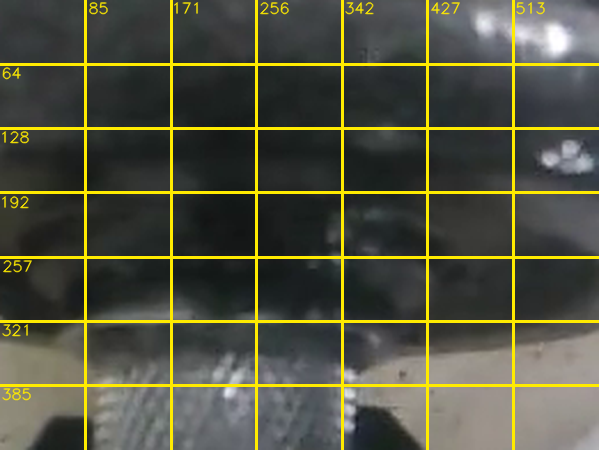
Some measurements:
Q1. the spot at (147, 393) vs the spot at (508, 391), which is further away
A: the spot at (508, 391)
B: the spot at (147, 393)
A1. A

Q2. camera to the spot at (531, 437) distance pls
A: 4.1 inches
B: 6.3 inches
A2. B

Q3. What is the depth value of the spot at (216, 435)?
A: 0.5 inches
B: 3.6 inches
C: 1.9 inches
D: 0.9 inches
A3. B

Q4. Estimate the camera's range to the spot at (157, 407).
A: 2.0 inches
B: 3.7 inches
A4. B

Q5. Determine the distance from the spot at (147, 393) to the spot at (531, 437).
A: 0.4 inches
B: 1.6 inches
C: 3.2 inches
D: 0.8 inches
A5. C

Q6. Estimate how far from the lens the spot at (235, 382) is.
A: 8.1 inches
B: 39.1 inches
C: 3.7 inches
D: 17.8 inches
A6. C

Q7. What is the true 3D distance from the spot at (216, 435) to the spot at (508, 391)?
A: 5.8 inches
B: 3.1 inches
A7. B

